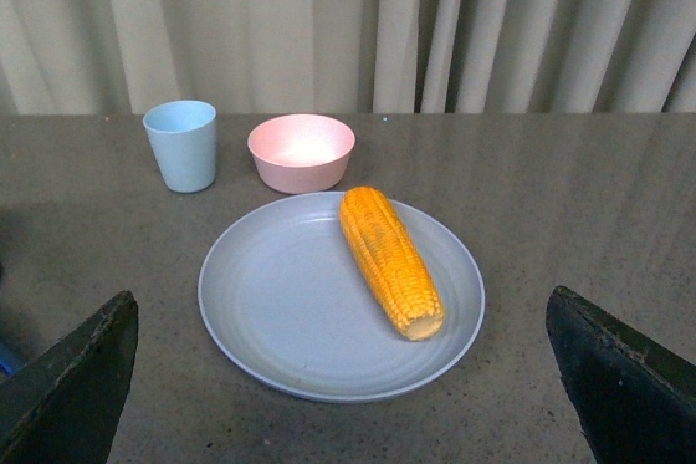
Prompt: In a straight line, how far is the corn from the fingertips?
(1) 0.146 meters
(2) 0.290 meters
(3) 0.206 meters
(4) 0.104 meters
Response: (2) 0.290 meters

